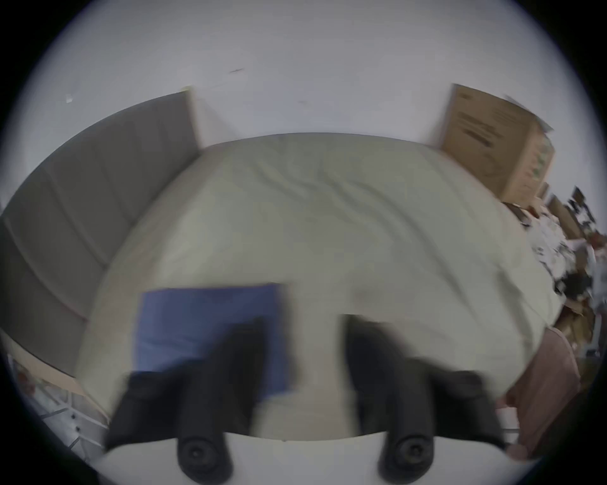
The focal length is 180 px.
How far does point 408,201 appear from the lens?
1.390 feet

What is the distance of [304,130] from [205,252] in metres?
0.846

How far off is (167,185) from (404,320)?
0.836m

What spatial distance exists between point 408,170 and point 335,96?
0.548 m

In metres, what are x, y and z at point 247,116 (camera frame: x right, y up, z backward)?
(-0.296, 0.669, -0.760)

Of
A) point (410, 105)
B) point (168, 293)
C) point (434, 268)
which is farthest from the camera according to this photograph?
point (410, 105)

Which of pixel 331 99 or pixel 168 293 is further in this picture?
pixel 331 99

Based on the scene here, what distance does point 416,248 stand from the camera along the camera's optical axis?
1.037ft

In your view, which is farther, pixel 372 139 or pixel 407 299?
pixel 372 139

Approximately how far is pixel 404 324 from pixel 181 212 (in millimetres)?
561

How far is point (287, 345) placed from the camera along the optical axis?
0.667 ft

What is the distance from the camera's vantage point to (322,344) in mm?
207

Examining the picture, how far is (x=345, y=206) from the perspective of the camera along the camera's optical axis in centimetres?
40.4

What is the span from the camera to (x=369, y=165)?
0.569 meters

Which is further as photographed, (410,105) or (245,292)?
(410,105)

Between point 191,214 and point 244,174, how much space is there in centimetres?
22.2

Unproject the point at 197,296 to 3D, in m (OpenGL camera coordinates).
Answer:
(-0.159, -0.079, -0.232)

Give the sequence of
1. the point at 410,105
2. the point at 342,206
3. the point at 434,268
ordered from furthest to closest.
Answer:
the point at 410,105, the point at 342,206, the point at 434,268

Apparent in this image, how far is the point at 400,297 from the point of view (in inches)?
9.89

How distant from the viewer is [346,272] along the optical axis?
0.286 meters

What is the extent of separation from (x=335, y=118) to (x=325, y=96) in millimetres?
134

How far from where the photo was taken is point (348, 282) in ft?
0.900

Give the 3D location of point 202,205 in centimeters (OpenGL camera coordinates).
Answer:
(-27.4, 10.3, -43.0)
